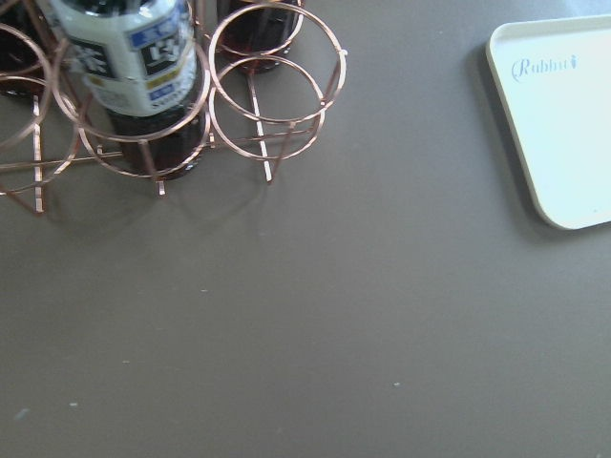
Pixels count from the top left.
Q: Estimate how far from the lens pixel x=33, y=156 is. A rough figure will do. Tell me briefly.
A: The camera's distance to pixel x=33, y=156 comes out to 0.34 metres.
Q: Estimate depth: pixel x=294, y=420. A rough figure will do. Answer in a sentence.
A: Relative to the camera, pixel x=294, y=420 sits at a depth of 0.34 metres.
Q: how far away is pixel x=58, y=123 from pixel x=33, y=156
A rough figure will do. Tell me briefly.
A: The Euclidean distance from pixel x=33, y=156 to pixel x=58, y=123 measures 0.03 metres.
